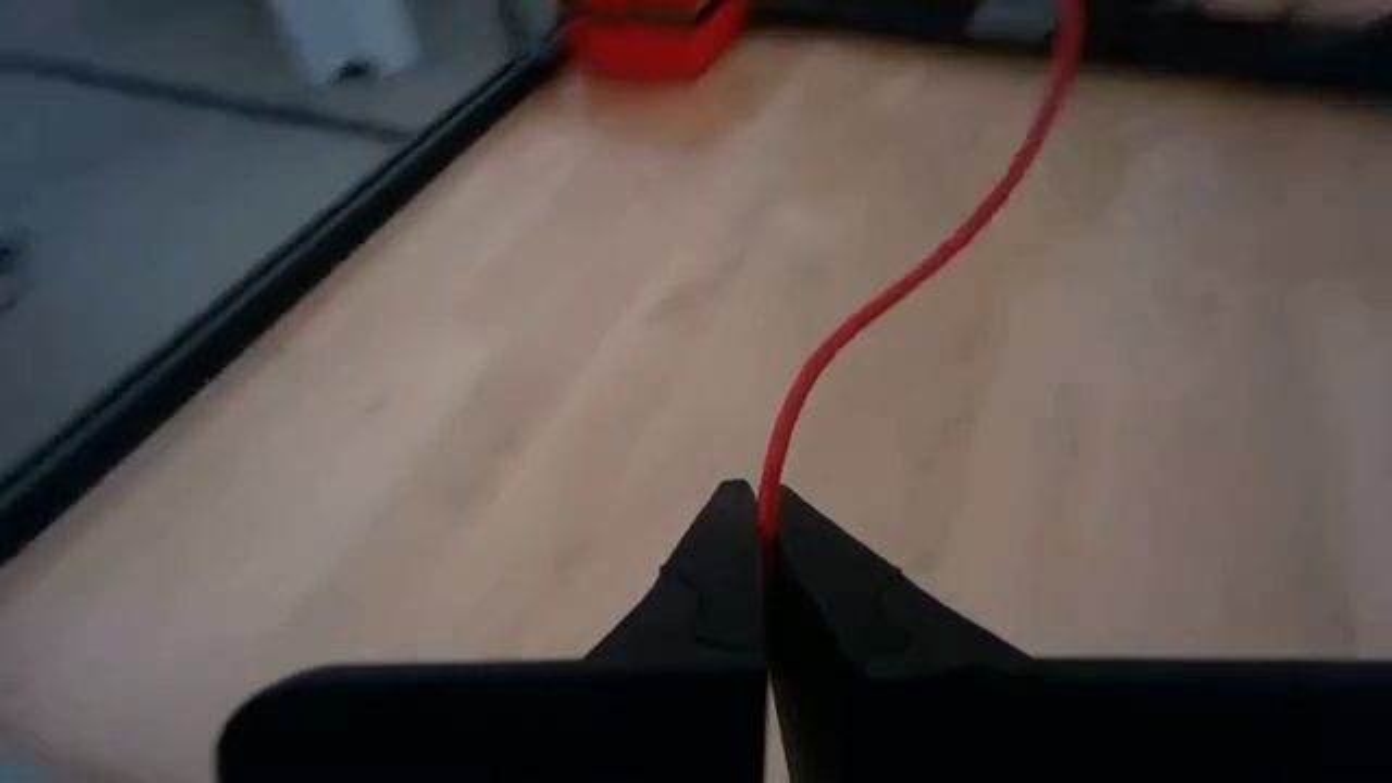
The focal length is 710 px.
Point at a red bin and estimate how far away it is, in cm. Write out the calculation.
Location: (636, 40)
Edges: (568, 40), (734, 40)
Size in the image = 734 - 568 = 166 px
True size ≈ 12.0 cm
Depth = focal length × true size / size in the image = 710 × 12.0 / 166 = 51.3 cm
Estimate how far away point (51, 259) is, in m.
1.731
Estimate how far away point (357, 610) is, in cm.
26.1
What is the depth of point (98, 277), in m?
1.675
